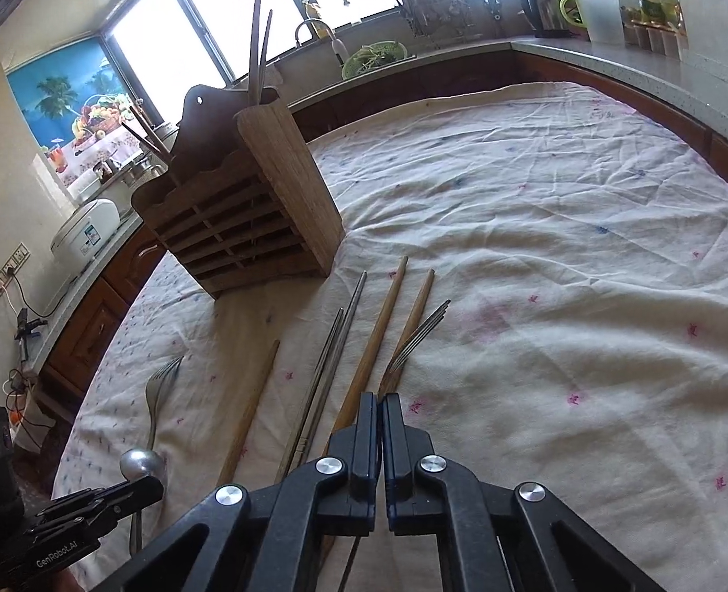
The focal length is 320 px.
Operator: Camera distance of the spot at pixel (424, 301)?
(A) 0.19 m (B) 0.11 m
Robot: A
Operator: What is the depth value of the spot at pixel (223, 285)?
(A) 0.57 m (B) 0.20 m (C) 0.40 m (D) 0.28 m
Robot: D
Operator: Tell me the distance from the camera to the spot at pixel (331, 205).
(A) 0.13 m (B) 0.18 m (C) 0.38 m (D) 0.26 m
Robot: D
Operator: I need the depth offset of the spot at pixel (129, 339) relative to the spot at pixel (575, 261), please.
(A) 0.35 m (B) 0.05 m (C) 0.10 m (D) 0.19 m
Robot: D
